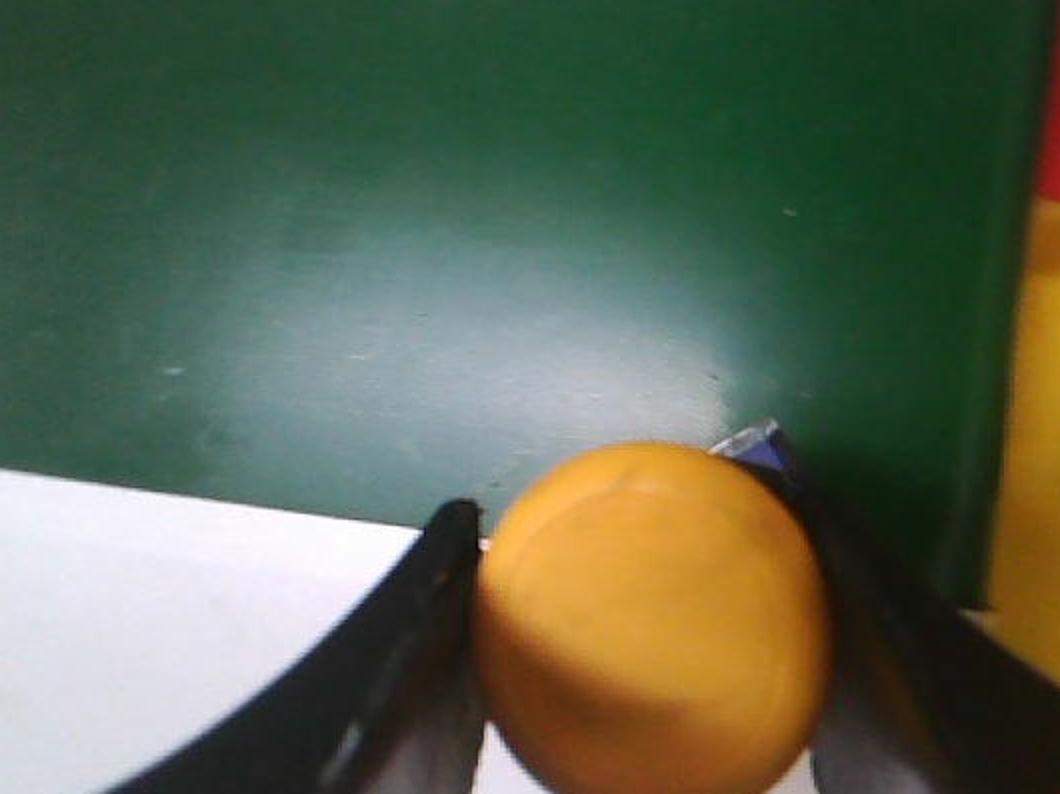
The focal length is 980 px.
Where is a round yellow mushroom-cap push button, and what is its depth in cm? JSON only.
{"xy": [651, 623], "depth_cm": 9.0}
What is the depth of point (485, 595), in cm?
9.5
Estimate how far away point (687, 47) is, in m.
0.221
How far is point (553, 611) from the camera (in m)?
0.091
